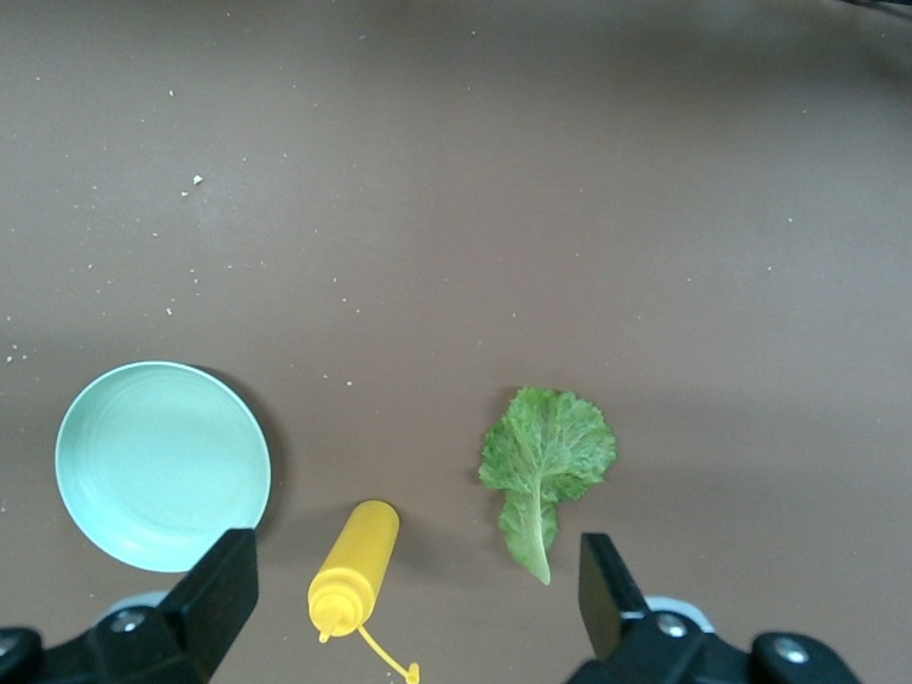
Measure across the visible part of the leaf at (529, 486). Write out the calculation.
Physical size ≈ 14.0 cm
Edge pixels: (504, 534), (577, 398)
Apparent size = sqrt((577 - 504)^2 + (534 - 398)^2) = 154 px
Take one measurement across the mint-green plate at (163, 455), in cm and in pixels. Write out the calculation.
Physical size ≈ 19.0 cm
Edge pixels: (74, 518), (245, 407)
Apparent size = sqrt((245 - 74)^2 + (518 - 407)^2) = 204 px
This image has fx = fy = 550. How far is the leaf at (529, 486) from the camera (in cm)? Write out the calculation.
Depth = focal length * physical size / apparent size = 550 * 14.0 / 154 = 50.0 cm
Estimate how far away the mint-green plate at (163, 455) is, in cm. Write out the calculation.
Depth = focal length * physical size / apparent size = 550 * 19.0 / 204 = 51.2 cm
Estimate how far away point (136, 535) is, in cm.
52.1
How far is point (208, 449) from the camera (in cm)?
51.6
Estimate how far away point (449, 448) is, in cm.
51.5
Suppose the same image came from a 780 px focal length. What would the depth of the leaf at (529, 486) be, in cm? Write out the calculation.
Depth = focal length * physical size / apparent size = 780 * 14.0 / 154 = 70.9 cm
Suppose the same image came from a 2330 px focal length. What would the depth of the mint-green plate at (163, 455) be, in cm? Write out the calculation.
Depth = focal length * physical size / apparent size = 2330 * 19.0 / 204 = 217.0 cm
